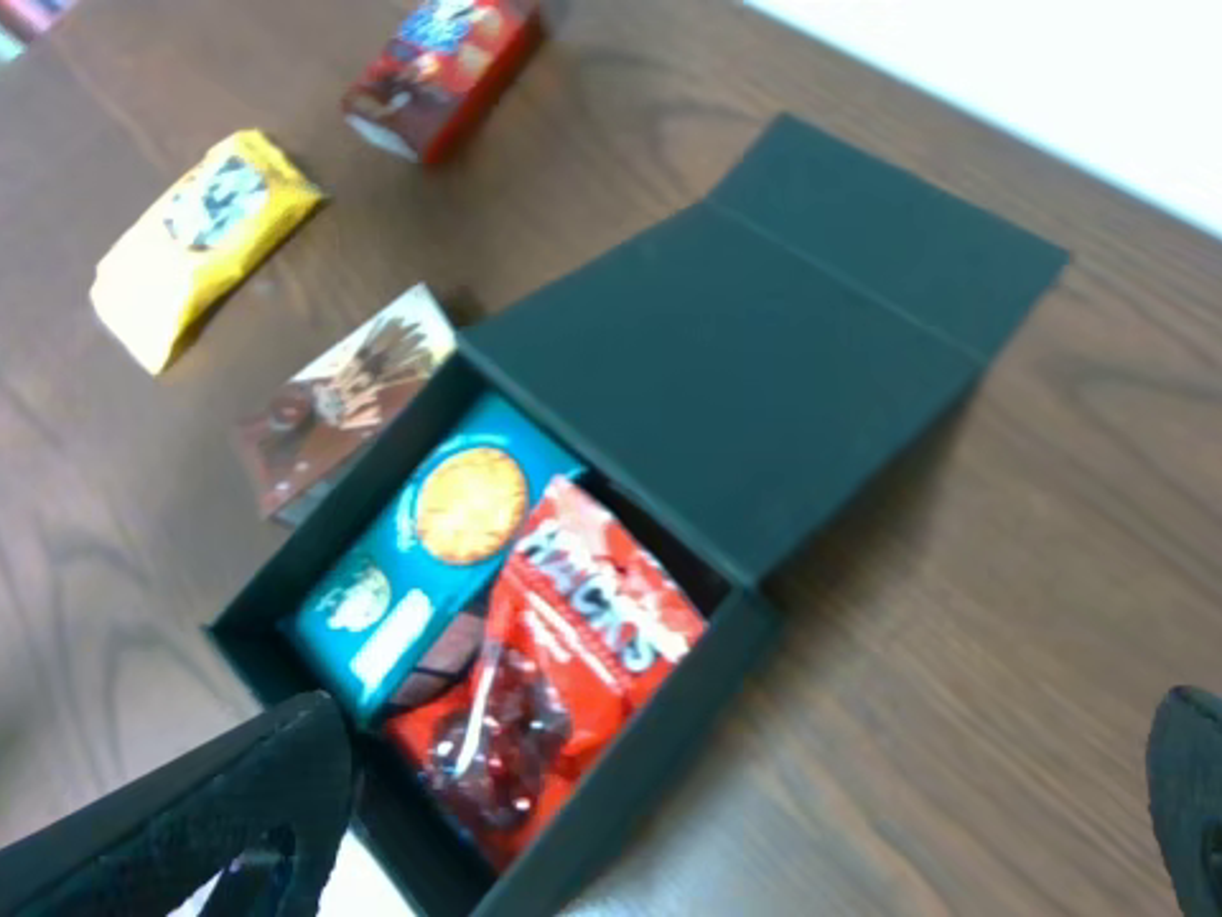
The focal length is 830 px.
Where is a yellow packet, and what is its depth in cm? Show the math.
Pixel: (243, 199)
Edges: (115, 332), (282, 153)
Apparent span = sqrt((282 - 115)^2 + (332 - 153)^2) = 245 px
Real span: about 17.2 cm
Depth = focal length * real span / apparent span = 830 * 17.2 / 245 = 58.3 cm
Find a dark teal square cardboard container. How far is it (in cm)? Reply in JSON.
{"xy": [757, 347], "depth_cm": 41.6}
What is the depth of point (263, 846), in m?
0.083
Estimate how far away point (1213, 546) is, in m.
0.368
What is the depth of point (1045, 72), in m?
0.446
